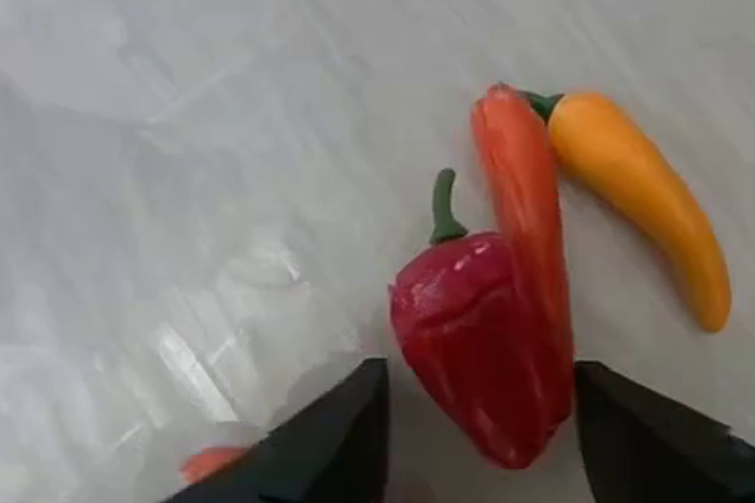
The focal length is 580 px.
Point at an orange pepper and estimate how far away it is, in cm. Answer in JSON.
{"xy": [645, 191], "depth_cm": 9.9}
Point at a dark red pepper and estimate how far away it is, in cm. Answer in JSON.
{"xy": [475, 334], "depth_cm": 9.0}
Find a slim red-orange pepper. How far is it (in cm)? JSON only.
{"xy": [520, 184], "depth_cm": 9.6}
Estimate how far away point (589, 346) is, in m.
0.11
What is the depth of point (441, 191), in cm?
10.9
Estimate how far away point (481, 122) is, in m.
0.10
